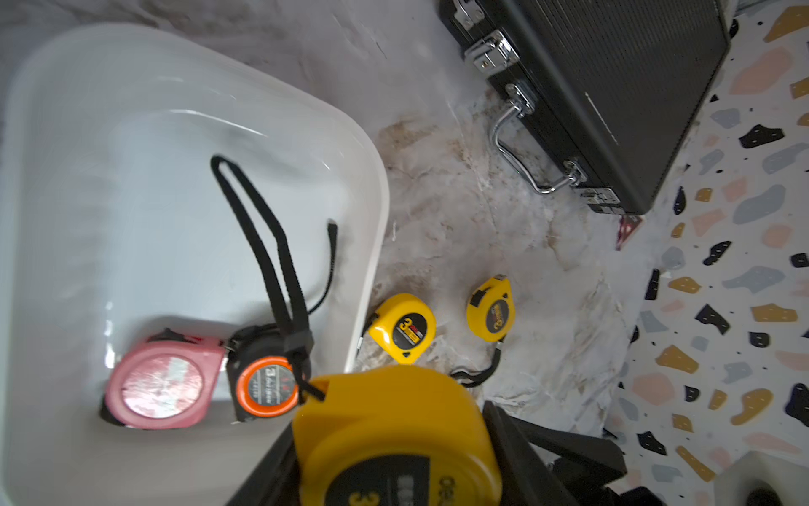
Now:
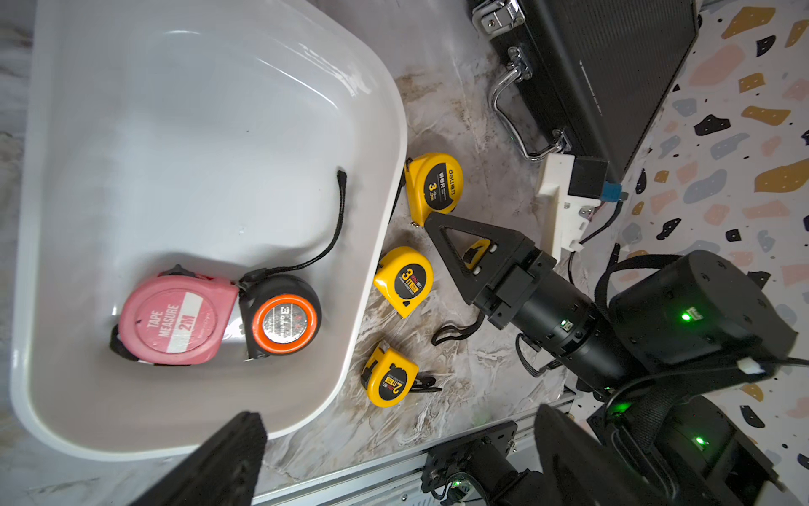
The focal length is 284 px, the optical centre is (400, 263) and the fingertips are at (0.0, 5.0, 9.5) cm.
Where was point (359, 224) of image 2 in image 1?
[349, 277]
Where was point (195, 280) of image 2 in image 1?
[182, 344]
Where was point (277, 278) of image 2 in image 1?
[264, 337]
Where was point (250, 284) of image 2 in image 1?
[240, 343]
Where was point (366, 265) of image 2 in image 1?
[353, 320]
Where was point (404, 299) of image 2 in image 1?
[404, 350]
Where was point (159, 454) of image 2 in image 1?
out of view
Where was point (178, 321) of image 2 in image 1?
[164, 386]
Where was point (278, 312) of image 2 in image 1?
[264, 374]
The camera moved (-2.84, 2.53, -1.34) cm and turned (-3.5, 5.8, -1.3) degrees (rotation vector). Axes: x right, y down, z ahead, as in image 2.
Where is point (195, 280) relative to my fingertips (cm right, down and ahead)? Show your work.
Match in image 1: (182, 344)
Lens distortion: small
Without the rotation = (182, 344) rotated by (3.5, -5.8, 1.3) degrees = (135, 326)
Disparity in x = 135 - 195 = -60 px
Pixels from centre = 135 - 400 = -265 px
Depth = (focal length * move right - pixels from centre * move ahead) / disparity = (284 * (-2.84) - (-265) * (-1.34)) / (-60) = (-806.56 - 355.1) / (-60) = -1161.66 / (-60) = 19.4 cm
Right of the camera = (x - centre x) * depth / focal length = (195 - 400) * 19.4 / 284 = -14.0 cm
Down from the camera = (y - centre y) * depth / focal length = (280 - 263) * 19.4 / 284 = 1.2 cm
Offset = (right, down, depth) - fingertips = (-14.0, 1.2, 19.4) - (0.0, 5.0, 9.5) = (-14.0, -3.8, 9.9) cm
Between the fingers? no
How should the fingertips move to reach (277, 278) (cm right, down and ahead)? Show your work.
Match in image 1: (264, 337)
Lens distortion: small
Without the rotation = (264, 337) rotated by (3.5, -5.8, 1.3) degrees = (227, 319)
Disparity in x = 227 - 277 = -50 px
Pixels from centre = 227 - 400 = -173 px
Depth = (focal length * move right - pixels from centre * move ahead) / disparity = (284 * (-2.84) - (-173) * (-1.34)) / (-50) = (-806.56 - 231.82) / (-50) = -1038.38 / (-50) = 20.8 cm
Right of the camera = (x - centre x) * depth / focal length = (277 - 400) * 20.8 / 284 = -9.0 cm
Down from the camera = (y - centre y) * depth / focal length = (278 - 263) * 20.8 / 284 = 1.1 cm
Offset = (right, down, depth) - fingertips = (-9.0, 1.1, 20.8) - (0.0, 5.0, 9.5) = (-9.0, -3.9, 11.3) cm
Between the fingers? no
